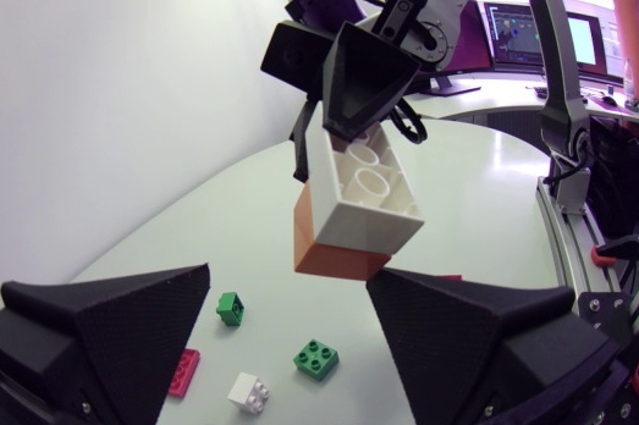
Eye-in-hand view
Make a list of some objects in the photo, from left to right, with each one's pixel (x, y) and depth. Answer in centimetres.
red toy brick: [187, 364], 26.5 cm
green toy brick: [230, 309], 30.5 cm
green toy brick: [317, 359], 22.9 cm
computer monitor: [471, 54], 107.7 cm

